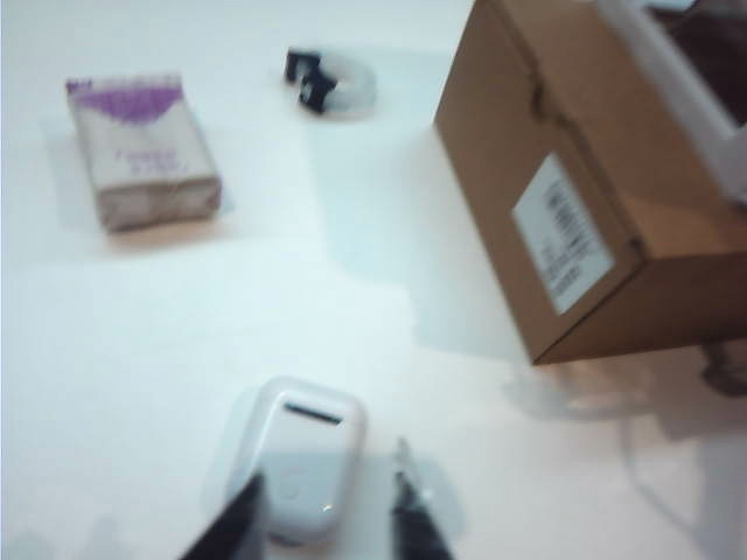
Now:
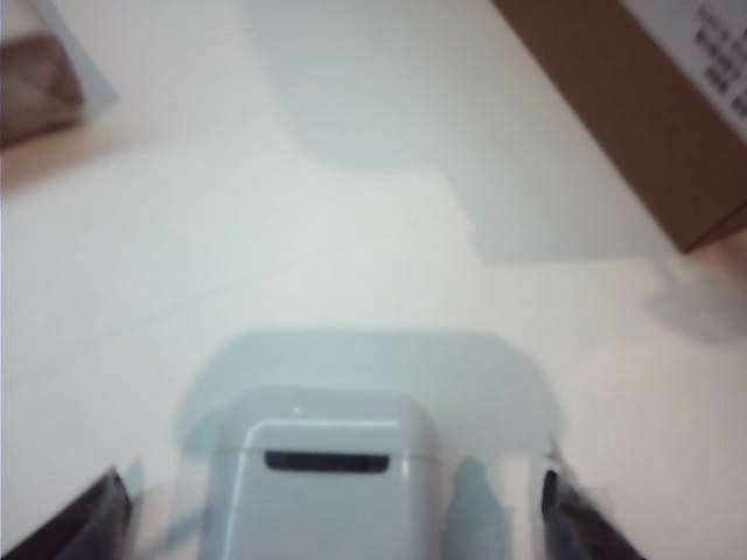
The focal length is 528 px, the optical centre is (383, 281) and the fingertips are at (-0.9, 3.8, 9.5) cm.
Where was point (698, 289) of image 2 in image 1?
[535, 387]
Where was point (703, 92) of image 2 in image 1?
[543, 278]
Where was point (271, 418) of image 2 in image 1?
[290, 389]
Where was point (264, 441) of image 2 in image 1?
[286, 399]
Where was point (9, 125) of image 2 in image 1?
[179, 213]
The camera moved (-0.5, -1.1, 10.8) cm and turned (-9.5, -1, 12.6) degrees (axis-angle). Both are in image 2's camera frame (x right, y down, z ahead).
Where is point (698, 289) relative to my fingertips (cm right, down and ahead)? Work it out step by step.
Match in image 1: (535, 387)
Lens distortion: small
Without the rotation = (535, 387) rotated by (9.5, 1, -12.6) degrees = (553, 263)
Parallax in x = 553 − 698 = -145 px
Pixels from centre = 553 − 383 = 170 px
Depth = (focal length × move right − pixels from centre × move ahead) ÷ parallax = (528 × (-0.5) − 170 × 10.8) ÷ (-145) = (-264 − 1836) ÷ (-145) = -2100 ÷ (-145) = 14.5 cm
Right of the camera = (x − centre x) × depth ÷ focal length = (698 − 383) × 14.5 ÷ 528 = 8.7 cm
Down from the camera = (y − centre y) × depth ÷ focal length = (289 − 281) × 14.5 ÷ 528 = 0.2 cm
From the fingertips = (right, down, depth) − fingertips = (8.7, 0.2, 14.5) − (-0.9, 3.8, 9.5) = (9.6, -3.6, 5.0) cm
If I closed now, would that point be between the fingertips? no
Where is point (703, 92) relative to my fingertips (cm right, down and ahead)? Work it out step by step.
Match in image 1: (543, 278)
Lens distortion: small
Without the rotation = (543, 278) rotated by (9.5, 1, -12.6) degrees = (542, 153)
Parallax in x = 542 − 703 = -161 px
Pixels from centre = 542 − 383 = 159 px
Depth = (focal length × move right − pixels from centre × move ahead) ÷ parallax = (528 × (-0.5) − 159 × 10.8) ÷ (-161) = (-264 − 1717.2) ÷ (-161) = -1981.2 ÷ (-161) = 12.3 cm
Right of the camera = (x − centre x) × depth ÷ focal length = (703 − 383) × 12.3 ÷ 528 = 7.5 cm
Down from the camera = (y − centre y) × depth ÷ focal length = (92 − 281) × 12.3 ÷ 528 = -4.4 cm
From the fingertips = (right, down, depth) − fingertips = (7.5, -4.4, 12.3) − (-0.9, 3.8, 9.5) = (8.4, -8.2, 2.8) cm
If I closed now, would that point be between the fingertips? no
